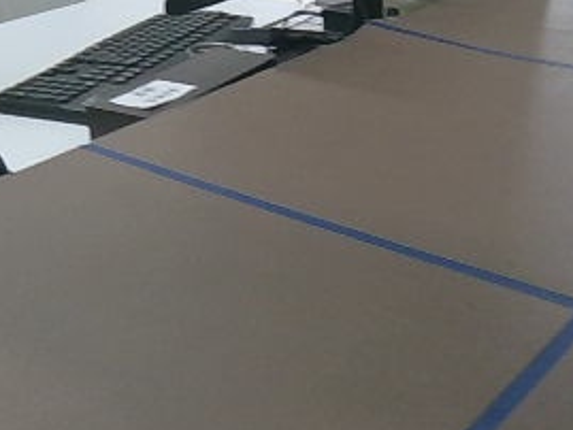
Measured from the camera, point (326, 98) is 843 millimetres away.
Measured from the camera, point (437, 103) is 828 millimetres away.
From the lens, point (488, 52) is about 959 millimetres away.
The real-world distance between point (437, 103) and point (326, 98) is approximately 93 millimetres.
